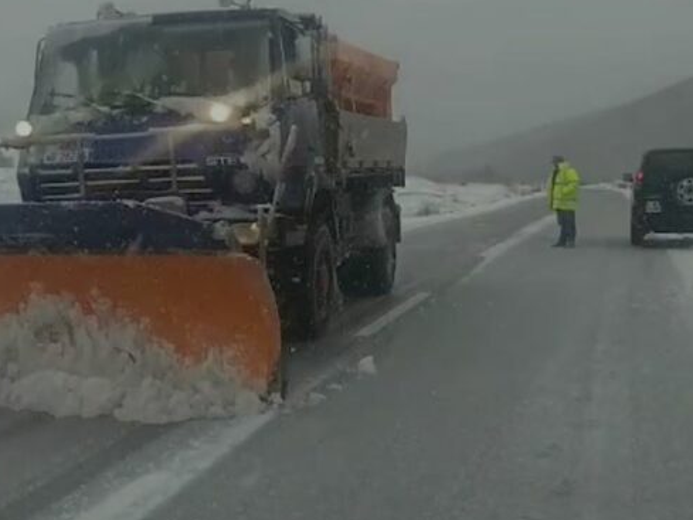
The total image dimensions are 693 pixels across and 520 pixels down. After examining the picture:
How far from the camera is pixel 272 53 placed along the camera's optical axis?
28.1 ft

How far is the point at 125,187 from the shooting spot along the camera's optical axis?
314 inches

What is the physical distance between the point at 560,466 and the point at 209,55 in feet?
14.5

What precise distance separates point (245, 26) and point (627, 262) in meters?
9.57

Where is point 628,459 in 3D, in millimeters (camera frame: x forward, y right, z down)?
(5635, 1347, 957)

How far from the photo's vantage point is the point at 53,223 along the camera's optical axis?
21.2 ft

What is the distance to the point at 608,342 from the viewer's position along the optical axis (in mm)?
9186

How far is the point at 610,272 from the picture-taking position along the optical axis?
15.1 metres

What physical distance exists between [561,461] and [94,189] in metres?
3.99

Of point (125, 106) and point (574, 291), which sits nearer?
point (125, 106)

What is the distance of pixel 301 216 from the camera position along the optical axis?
8542mm

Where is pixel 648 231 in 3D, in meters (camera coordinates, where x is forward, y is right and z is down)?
(20.25, 5.18, -0.49)

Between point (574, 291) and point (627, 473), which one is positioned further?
point (574, 291)

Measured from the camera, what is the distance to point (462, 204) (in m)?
43.5

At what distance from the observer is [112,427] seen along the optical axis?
6.10 metres

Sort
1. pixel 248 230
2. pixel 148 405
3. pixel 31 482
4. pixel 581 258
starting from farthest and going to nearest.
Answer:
pixel 581 258 > pixel 248 230 > pixel 148 405 > pixel 31 482

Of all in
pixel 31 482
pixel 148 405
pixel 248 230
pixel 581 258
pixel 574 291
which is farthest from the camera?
pixel 581 258

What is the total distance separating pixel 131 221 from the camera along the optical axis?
6383 millimetres

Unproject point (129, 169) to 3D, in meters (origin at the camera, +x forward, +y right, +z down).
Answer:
(7.94, -1.51, -0.63)

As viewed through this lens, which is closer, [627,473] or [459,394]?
[627,473]

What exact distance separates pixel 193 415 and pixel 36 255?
143 centimetres

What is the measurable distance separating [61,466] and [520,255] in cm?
1323

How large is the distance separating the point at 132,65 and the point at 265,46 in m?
1.02
